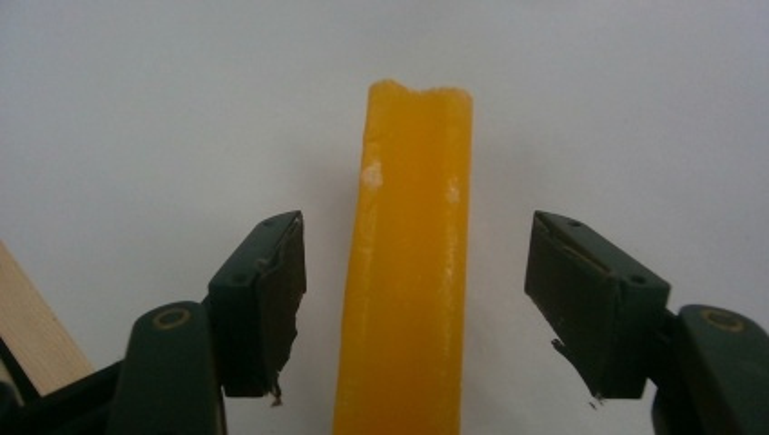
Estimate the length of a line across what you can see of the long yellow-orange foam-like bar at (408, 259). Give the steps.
Actual span ~ 2.7 cm
Endpoints: (350, 257), (464, 262)
Apparent span = sqrt((464 - 350)**2 + (262 - 257)**2) = 114 px
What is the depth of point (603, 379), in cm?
7.1
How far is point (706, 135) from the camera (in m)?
0.172
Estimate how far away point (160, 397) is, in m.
0.051
